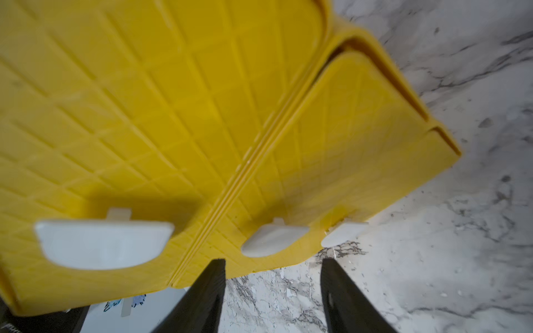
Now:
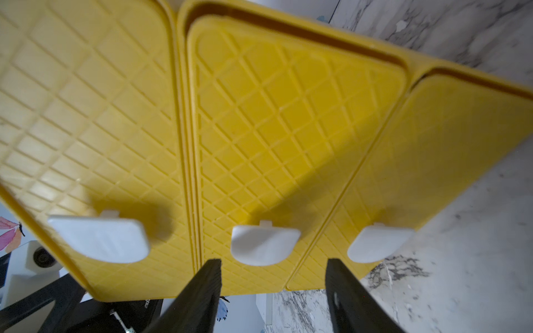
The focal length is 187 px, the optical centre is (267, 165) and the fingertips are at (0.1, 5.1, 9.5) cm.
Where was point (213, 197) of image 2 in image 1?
[249, 198]
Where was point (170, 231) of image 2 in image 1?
[183, 229]
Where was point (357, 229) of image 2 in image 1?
[331, 223]
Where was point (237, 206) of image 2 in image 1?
[264, 205]
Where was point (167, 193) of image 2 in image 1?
[207, 192]
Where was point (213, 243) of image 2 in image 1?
[217, 238]
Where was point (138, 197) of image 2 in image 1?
[170, 196]
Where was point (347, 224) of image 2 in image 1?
[326, 219]
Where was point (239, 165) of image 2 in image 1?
[292, 173]
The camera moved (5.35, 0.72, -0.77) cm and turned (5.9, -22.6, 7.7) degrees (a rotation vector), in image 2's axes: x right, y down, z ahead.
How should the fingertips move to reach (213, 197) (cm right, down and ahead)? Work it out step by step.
In image 1: (249, 198)
Lens distortion: small
With the camera's turn undone = (249, 198) rotated by (-5.9, 22.6, -7.7) degrees = (331, 218)
Parallax in x = 331 - 213 = 118 px
Pixels from centre = 331 - 267 = 64 px
Depth = (focal length * move right - pixels from centre * move ahead) / parallax = (187 * 5.35 - 64 * (-0.77)) / 118 = (1000.45 - (-49.28)) / 118 = 1049.73 / 118 = 8.9 cm
Right of the camera = (x - centre x) * depth / focal length = (213 - 267) * 8.9 / 187 = -2.6 cm
Down from the camera = (y - centre y) * depth / focal length = (197 - 165) * 8.9 / 187 = 1.5 cm
Offset = (right, down, depth) - fingertips = (-2.6, 1.5, 8.9) - (0.1, 5.1, 9.5) = (-2.7, -3.6, -0.6) cm
Between the fingers? no
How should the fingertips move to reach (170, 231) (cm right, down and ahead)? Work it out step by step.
In image 1: (183, 229)
Lens distortion: small
With the camera's turn undone = (183, 229) rotated by (-5.9, 22.6, -7.7) degrees = (270, 251)
Parallax in x = 270 - 170 = 100 px
Pixels from centre = 270 - 267 = 3 px
Depth = (focal length * move right - pixels from centre * move ahead) / parallax = (187 * 5.35 - 3 * (-0.77)) / 100 = (1000.45 - (-2.31)) / 100 = 1002.76 / 100 = 10.0 cm
Right of the camera: about -5.2 cm
Down from the camera: about 3.3 cm
Offset = (right, down, depth) - fingertips = (-5.2, 3.3, 10.0) - (0.1, 5.1, 9.5) = (-5.3, -1.8, 0.5) cm
Between the fingers? no
